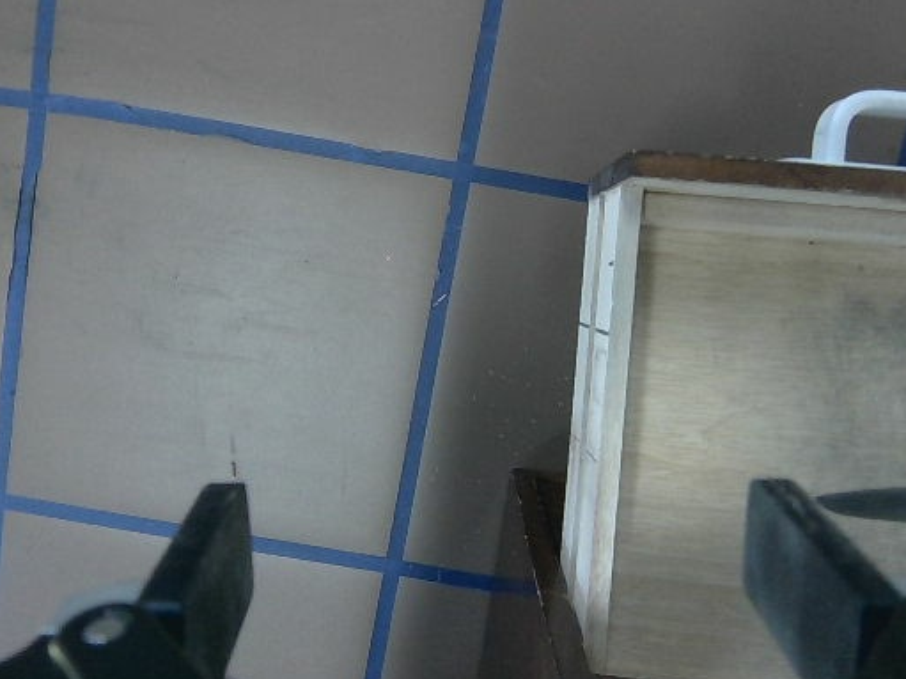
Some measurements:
Operator: my fingertips and the white bar handle, less than 0.4 m apart? Format: JSON
Robot: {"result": true}
